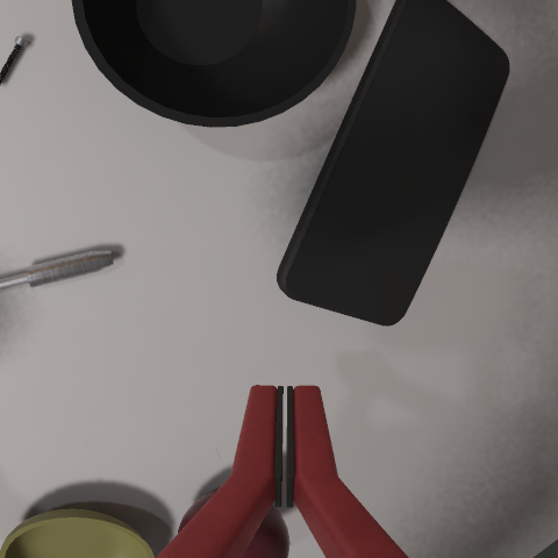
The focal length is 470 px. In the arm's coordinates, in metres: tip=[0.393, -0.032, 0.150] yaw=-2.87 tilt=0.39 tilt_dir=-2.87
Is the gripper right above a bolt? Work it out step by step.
Bolt: at (11, 58)
Spot straight below the gripper: (204, 280)
Gap right in the image ≈ -0.066 m
Gap up in the image ≈ 0.092 m
Image right, in the arm's axes = (cos(yaw), sin(yaw)) = (cos(-2.87), sin(-2.87)) = (-0.963, -0.268)
Image up, in the arm's axes = (-sin(yaw), cos(yaw)) = (0.268, -0.963)
Move = gap right · image right + gap up · image up = -0.066 · (-0.963, -0.268) + 0.092 · (0.268, -0.963) = (0.088, -0.071) m
Goal = tip + move = (0.393, -0.032) + (0.088, -0.071) = (0.481, -0.103) m
Length of the move = √(0.088² + (-0.071)²) = 0.113 m
Lined up (within 0.02 m)? 0.113 ≥ 0.02, so no
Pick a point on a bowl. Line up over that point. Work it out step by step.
Bowl: at (74, 537)
Spot straight below the gripper: (204, 280)
Gap right in the image ≈ -0.084 m
Gap up in the image ≈ -0.130 m
Image right, in the arm's axes = (cos(yaw), sin(yaw)) = (cos(-2.87), sin(-2.87)) = (-0.963, -0.268)
Image up, in the arm's axes = (-sin(yaw), cos(yaw)) = (0.268, -0.963)
Move = gap right · image right + gap up · image up = -0.084 · (-0.963, -0.268) + (-0.130) · (0.268, -0.963) = (0.046, 0.148) m
Goal = tip + move = (0.393, -0.032) + (0.046, 0.148) = (0.439, 0.116) m
Length of the move = √(0.046² + 0.148²) = 0.155 m
Lined up already (within 0.02 m)? 0.155 ≥ 0.02, so no
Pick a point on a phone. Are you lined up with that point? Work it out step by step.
Phone: at (396, 164)
Spot straight below the gripper: (204, 280)
Gap right in the image ≈ 0.083 m
Gap up in the image ≈ 0.044 m
Image right, in the arm's axes = (cos(yaw), sin(yaw)) = (cos(-2.87), sin(-2.87)) = (-0.963, -0.268)
Image up, in the arm's axes = (-sin(yaw), cos(yaw)) = (0.268, -0.963)
Move = gap right · image right + gap up · image up = 0.083 · (-0.963, -0.268) + 0.044 · (0.268, -0.963) = (-0.068, -0.065) m
Goal = tip + move = (0.393, -0.032) + (-0.068, -0.065) = (0.325, -0.097) m
Length of the move = √((-0.068)² + (-0.065)²) = 0.094 m
Lined up (within 0.02 m)? 0.094 ≥ 0.02, so no
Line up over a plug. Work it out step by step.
Plug: at (56, 271)
Spot straight below the gripper: (204, 280)
Gap right in the image ≈ -0.057 m
Gap up in the image ≈ 0.016 m
Image right, in the arm's axes = (cos(yaw), sin(yaw)) = (cos(-2.87), sin(-2.87)) = (-0.963, -0.268)
Image up, in the arm's axes = (-sin(yaw), cos(yaw)) = (0.268, -0.963)
Move = gap right · image right + gap up · image up = -0.057 · (-0.963, -0.268) + 0.016 · (0.268, -0.963) = (0.059, 0.000) m
Goal = tip + move = (0.393, -0.032) + (0.059, 0.000) = (0.452, -0.032) m
Length of the move = √(0.059² + 0.000²) = 0.059 m
Lined up already (within 0.02 m)? 0.059 ≥ 0.02, so no
